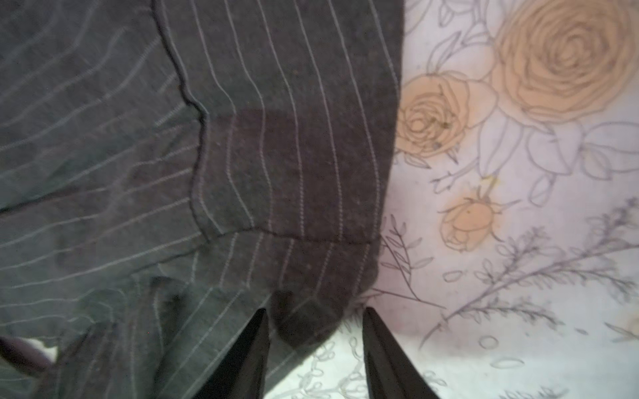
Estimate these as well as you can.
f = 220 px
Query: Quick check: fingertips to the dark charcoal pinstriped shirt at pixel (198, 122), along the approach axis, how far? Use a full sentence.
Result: The gripper's remaining advance to be level with the dark charcoal pinstriped shirt at pixel (198, 122) is 1 in.
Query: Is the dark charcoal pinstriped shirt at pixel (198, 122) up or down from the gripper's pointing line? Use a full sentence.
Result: In the end effector's frame, pointing straight at the dark charcoal pinstriped shirt at pixel (198, 122) requires the gripper to move up.
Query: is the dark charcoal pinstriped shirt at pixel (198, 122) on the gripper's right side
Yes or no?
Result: No
